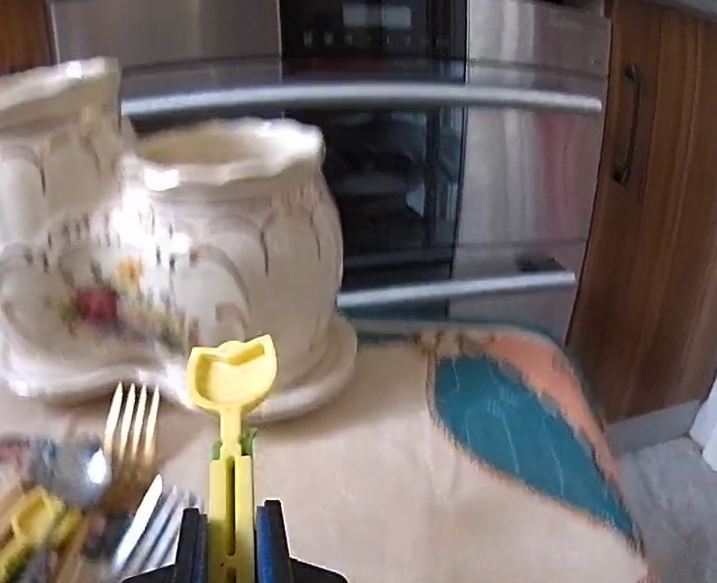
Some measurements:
Please determine how far apart point (x=352, y=199) and point (x=276, y=485) are.
(A) 65.7 cm
(B) 42.4 cm
(C) 101.8 cm
(D) 27.4 cm

B

Please determine how far apart point (x=695, y=509) and point (x=358, y=459) are.
(A) 167.7 cm
(B) 95.6 cm

B

Please determine how far apart point (x=569, y=235) and point (x=477, y=559) are.
(A) 24.4 cm
(B) 60.2 cm
(C) 38.4 cm

B

Point (x=695, y=509) or point (x=276, y=485), farther from camera?
(A) point (x=695, y=509)
(B) point (x=276, y=485)

A

Give the depth of point (x=352, y=353) relative to the camera.
(A) 58.5 cm
(B) 12.7 cm
(C) 125.6 cm
(D) 27.3 cm

D

Give me the difference in range between point (x=352, y=199) and point (x=477, y=559), the first being farther.
(A) 41.5 cm
(B) 9.3 cm
(C) 19.6 cm
(D) 87.7 cm

A

the depth at point (x=358, y=459)?
(A) 23.9 cm
(B) 5.4 cm
(C) 11.4 cm
(D) 50.3 cm

A

